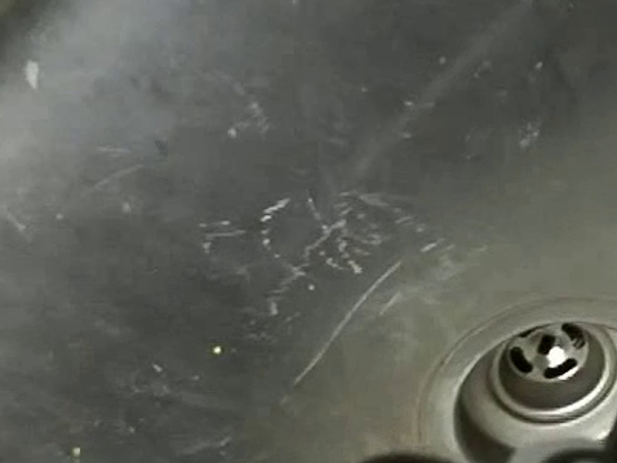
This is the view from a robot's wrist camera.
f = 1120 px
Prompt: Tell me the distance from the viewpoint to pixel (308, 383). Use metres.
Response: ~0.431 metres

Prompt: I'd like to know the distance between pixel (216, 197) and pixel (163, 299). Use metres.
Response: ~0.045 metres

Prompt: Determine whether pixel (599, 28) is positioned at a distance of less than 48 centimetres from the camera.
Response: yes

